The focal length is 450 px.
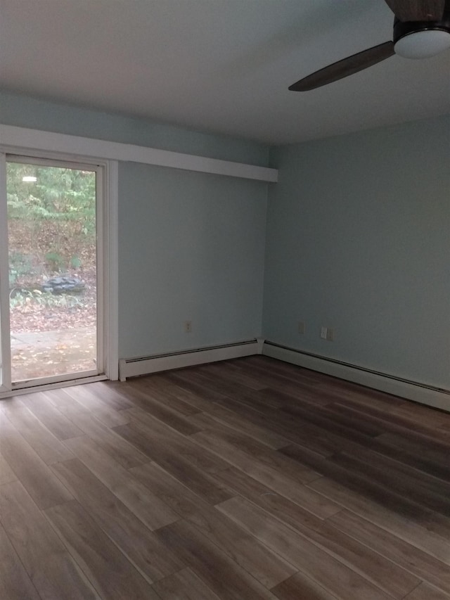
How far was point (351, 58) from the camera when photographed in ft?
6.12

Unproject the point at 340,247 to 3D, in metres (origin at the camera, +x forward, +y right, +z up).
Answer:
(4.32, 1.11, 0.51)

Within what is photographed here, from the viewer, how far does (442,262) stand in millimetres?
3574

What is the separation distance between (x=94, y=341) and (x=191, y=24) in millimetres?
2769

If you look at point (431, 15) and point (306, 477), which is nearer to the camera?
point (431, 15)

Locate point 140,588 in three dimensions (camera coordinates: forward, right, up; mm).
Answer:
(1703, -318, -1090)

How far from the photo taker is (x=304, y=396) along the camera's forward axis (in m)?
3.82

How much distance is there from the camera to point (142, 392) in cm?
376

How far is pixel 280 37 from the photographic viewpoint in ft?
7.25

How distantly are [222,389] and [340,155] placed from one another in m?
2.43

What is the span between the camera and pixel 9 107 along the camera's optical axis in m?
3.29

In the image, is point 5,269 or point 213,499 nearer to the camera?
point 213,499

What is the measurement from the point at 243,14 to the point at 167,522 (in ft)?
7.60

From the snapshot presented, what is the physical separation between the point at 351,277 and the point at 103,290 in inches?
90.0

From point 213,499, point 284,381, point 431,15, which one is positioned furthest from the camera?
point 284,381

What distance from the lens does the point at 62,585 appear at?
5.58ft

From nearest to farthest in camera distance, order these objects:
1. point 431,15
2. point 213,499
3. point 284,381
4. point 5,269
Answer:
point 431,15 < point 213,499 < point 5,269 < point 284,381

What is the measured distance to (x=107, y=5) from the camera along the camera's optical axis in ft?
6.40

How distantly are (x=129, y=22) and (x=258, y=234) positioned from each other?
3.08 metres

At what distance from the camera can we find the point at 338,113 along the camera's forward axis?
3486mm

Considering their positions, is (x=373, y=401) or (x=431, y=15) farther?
(x=373, y=401)

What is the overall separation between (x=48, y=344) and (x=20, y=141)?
163 cm

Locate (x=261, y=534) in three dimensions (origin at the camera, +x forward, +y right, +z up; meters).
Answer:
(2.03, 0.17, -1.06)
